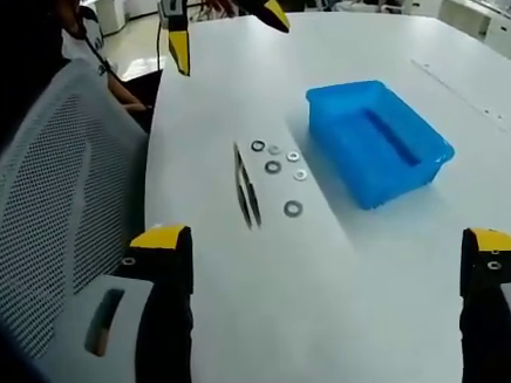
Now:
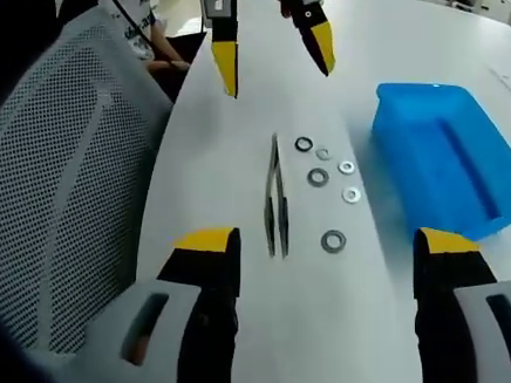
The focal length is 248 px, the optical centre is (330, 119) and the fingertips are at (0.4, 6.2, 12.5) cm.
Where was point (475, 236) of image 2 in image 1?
[405, 189]
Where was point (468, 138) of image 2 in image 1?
[389, 119]
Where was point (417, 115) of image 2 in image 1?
[344, 109]
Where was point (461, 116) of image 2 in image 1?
[380, 103]
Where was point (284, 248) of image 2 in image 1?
[257, 219]
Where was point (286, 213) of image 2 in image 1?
[254, 194]
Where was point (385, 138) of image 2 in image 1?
[319, 131]
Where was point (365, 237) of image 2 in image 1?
[316, 202]
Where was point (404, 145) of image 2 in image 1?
[335, 134]
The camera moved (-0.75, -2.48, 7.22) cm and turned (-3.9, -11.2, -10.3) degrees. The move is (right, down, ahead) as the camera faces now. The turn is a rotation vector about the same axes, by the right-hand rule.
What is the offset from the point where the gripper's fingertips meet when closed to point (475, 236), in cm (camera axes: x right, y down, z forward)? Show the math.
Match in image 1: (405, 189)
Lens distortion: too large to triangulate
Depth by eye ~ 13.5 cm
Right of the camera ~ 9.9 cm
Down from the camera ~ 7.9 cm
From the fingertips = (right, down, depth) - fingertips = (9.9, 7.9, 13.5) - (0.4, 6.2, 12.5) = (9.5, 1.7, 1.0) cm
Is that point where the fingertips would close? no
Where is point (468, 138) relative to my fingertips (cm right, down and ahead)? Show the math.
Match in image 1: (389, 119)
Lens distortion: too large to triangulate
Depth by eye ~ 25.5 cm
Right of the camera ~ 15.9 cm
Down from the camera ~ 2.2 cm
From the fingertips = (right, down, depth) - fingertips = (15.9, 2.2, 25.5) - (0.4, 6.2, 12.5) = (15.5, -4.0, 13.0) cm
Is that point where the fingertips would close? no
